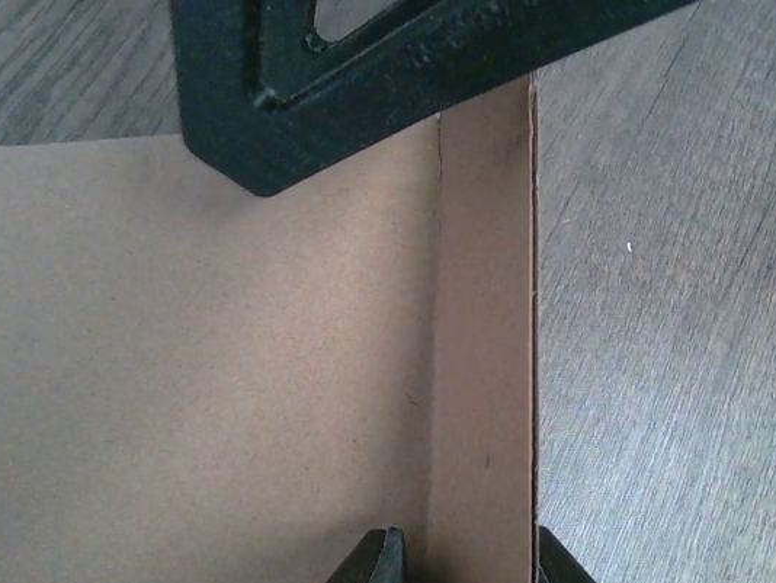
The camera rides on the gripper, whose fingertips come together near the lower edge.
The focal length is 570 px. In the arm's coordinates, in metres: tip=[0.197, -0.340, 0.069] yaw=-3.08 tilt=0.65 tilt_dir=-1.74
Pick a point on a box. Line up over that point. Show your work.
Box: pixel (237, 381)
Going straight down, the gripper lands at: (437, 541)
Gap right in the picture ≈ -0.045 m
Gap up in the picture ≈ 0.036 m
Picture right, in the arm's axes = (cos(yaw), sin(yaw)) = (cos(-3.08), sin(-3.08)) = (-0.998, -0.062)
Picture up, in the arm's axes = (-sin(yaw), cos(yaw)) = (0.062, -0.998)
Move = gap right · picture right + gap up · picture up = -0.045 · (-0.998, -0.062) + 0.036 · (0.062, -0.998) = (0.047, -0.033) m
Goal = tip + move = (0.197, -0.340) + (0.047, -0.033) = (0.244, -0.373) m
Length of the move = √(0.047² + (-0.033)²) = 0.057 m
Lined up to begin with (within 0.02 m)? 0.057 ≥ 0.02, so no
